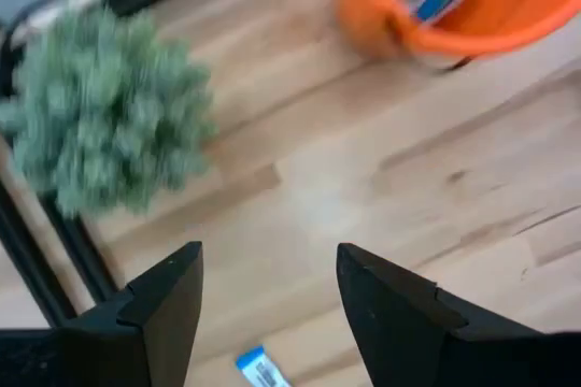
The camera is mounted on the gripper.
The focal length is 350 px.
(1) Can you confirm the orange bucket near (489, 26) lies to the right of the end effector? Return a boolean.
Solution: true
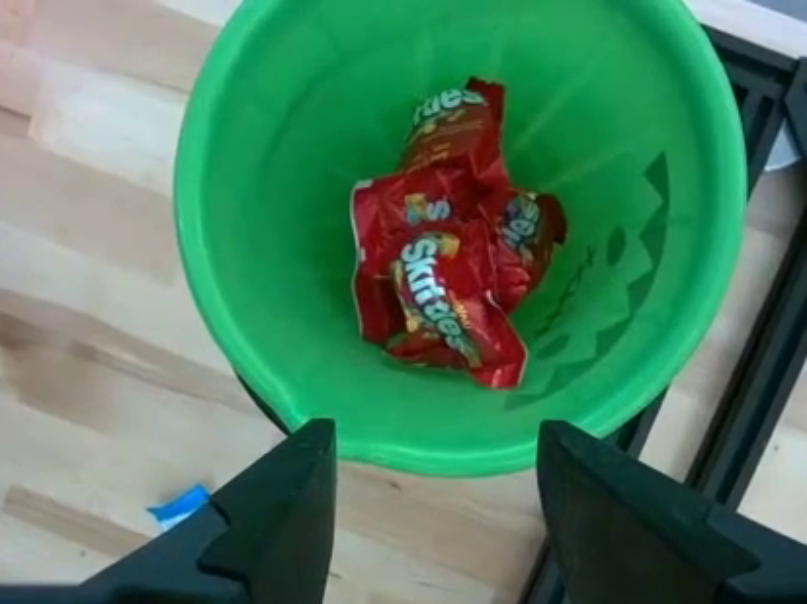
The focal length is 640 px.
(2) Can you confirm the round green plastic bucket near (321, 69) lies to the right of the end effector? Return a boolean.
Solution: false
